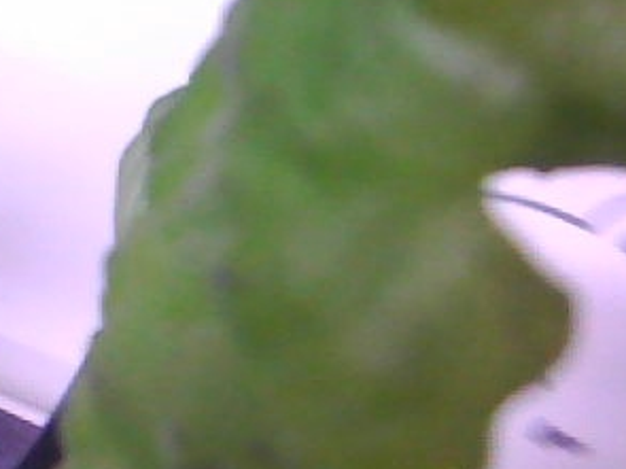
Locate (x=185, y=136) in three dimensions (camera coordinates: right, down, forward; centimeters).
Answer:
(-0.9, -0.7, 7.5)

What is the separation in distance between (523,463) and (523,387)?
18.5cm

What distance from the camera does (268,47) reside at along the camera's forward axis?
0.211 feet

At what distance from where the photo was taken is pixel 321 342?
62 millimetres

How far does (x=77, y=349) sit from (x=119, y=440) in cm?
18.9

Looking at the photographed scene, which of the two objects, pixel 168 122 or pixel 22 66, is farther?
pixel 22 66

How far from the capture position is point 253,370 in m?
0.088

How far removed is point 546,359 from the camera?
0.068 m

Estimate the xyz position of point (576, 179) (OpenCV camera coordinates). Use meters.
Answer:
(0.064, -0.014, 0.272)

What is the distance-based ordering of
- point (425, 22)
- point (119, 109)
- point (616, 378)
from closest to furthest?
1. point (425, 22)
2. point (616, 378)
3. point (119, 109)

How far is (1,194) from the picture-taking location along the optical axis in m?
0.298

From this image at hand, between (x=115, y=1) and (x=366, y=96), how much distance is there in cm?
28.0

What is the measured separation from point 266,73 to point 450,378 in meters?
0.021

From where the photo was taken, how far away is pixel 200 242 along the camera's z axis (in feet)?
0.218

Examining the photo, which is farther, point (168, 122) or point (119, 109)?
point (119, 109)

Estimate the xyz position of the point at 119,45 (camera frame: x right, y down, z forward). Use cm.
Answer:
(-5.9, -5.8, 31.5)

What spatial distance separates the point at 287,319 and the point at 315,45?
1.6 cm

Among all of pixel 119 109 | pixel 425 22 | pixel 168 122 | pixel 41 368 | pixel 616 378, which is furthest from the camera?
pixel 119 109

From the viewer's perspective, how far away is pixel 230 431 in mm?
93

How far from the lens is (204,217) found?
0.218 feet

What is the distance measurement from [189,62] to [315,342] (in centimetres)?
25.5

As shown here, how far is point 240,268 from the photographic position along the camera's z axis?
6.4 cm

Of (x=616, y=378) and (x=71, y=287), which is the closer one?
(x=616, y=378)
